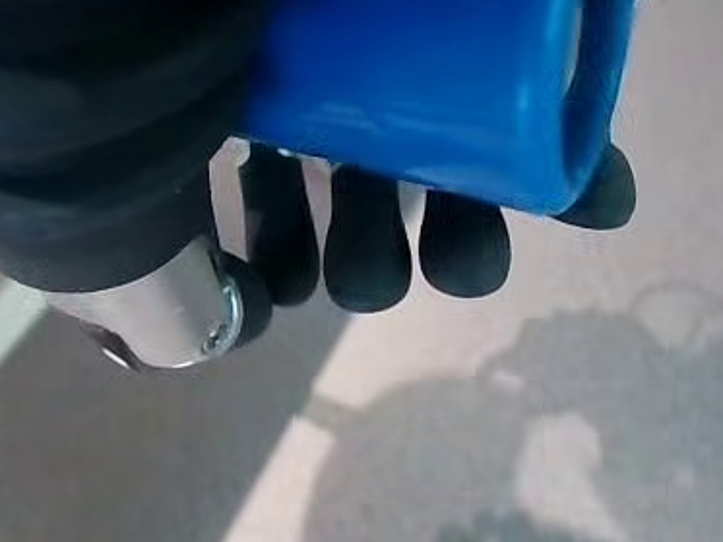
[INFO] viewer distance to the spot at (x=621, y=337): 17 inches
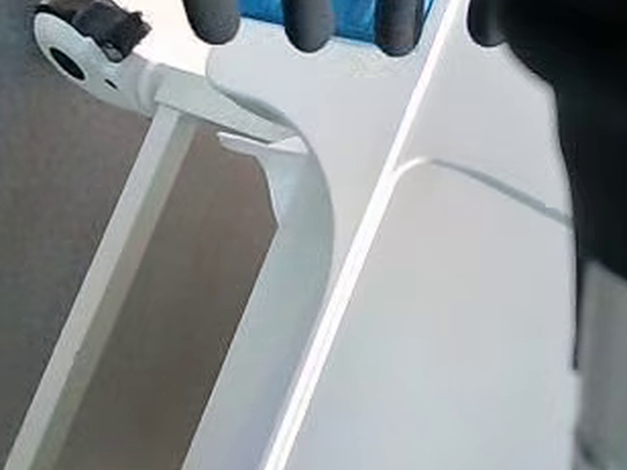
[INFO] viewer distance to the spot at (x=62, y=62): 25 inches
